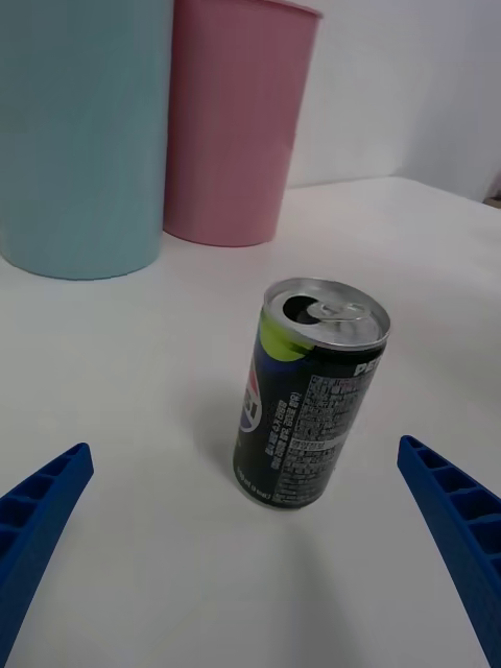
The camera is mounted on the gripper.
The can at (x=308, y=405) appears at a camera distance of 16cm.
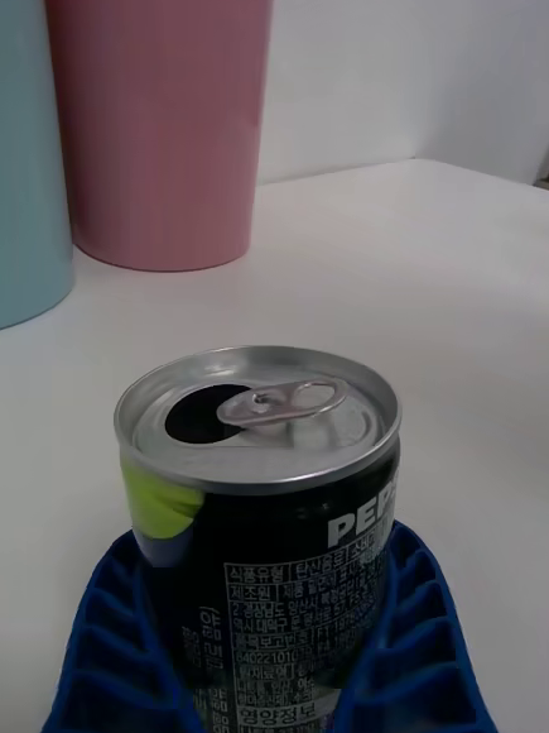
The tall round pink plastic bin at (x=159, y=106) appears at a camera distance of 31cm.
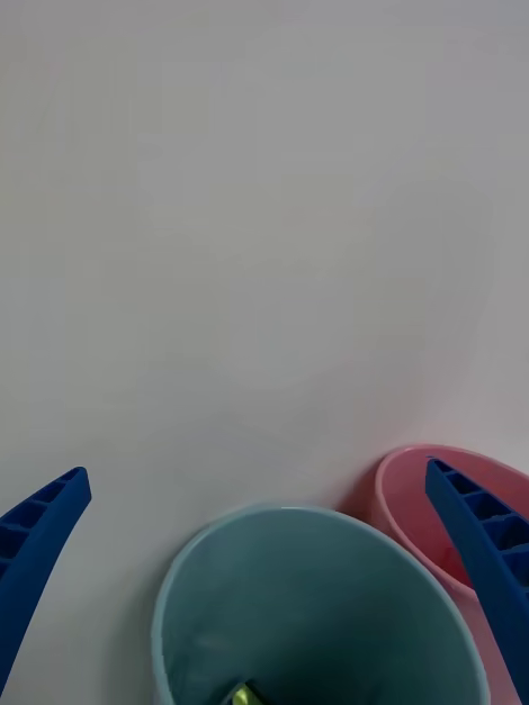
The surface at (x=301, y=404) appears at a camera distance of 28cm.
